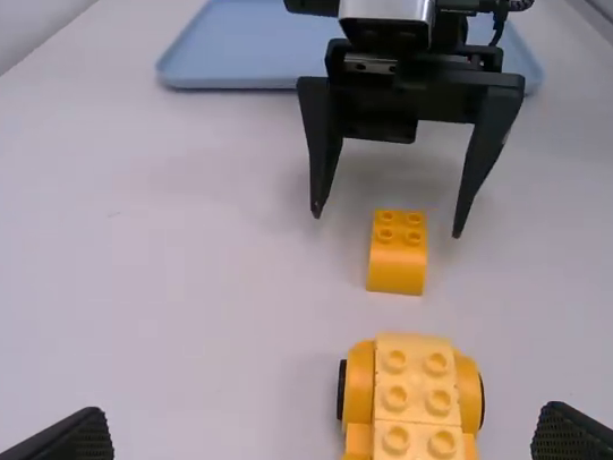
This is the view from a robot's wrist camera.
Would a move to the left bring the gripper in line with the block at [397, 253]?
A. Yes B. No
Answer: B.
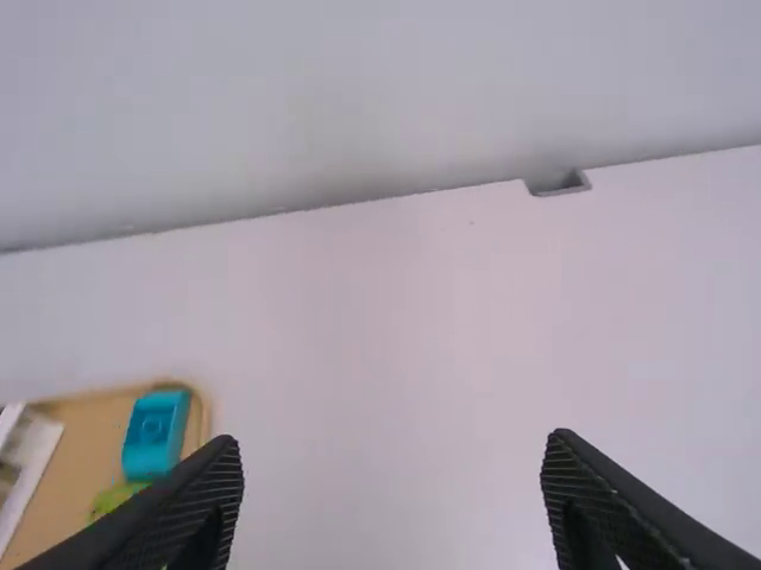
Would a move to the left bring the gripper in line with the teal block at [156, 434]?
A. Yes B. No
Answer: A.
